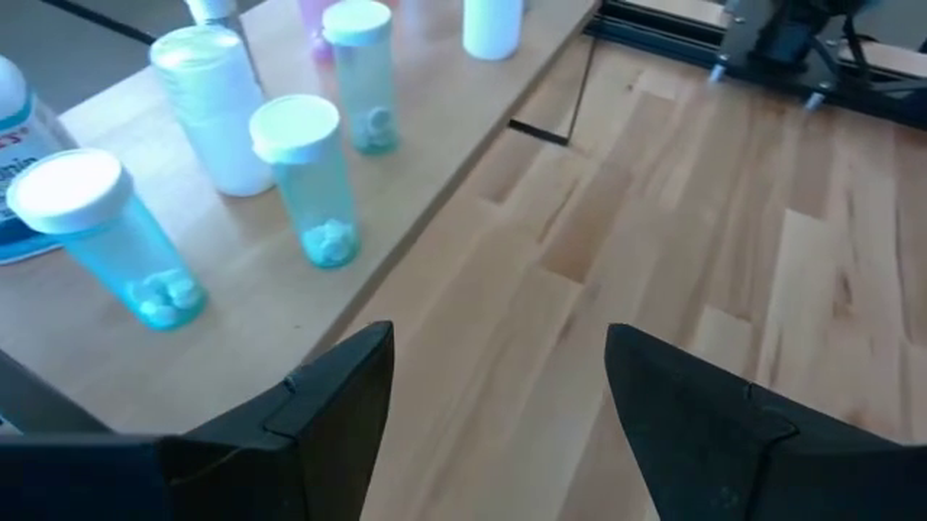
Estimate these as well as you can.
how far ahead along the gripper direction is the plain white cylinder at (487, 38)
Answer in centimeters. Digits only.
20.4

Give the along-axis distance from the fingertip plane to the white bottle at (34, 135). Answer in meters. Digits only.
0.064

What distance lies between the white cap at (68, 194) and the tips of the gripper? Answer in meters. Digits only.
0.117

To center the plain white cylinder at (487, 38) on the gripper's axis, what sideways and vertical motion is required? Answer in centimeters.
right 0.1, up 8.7

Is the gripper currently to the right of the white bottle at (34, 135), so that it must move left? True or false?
true

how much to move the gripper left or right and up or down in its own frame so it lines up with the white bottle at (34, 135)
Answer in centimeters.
left 15.6, up 4.3

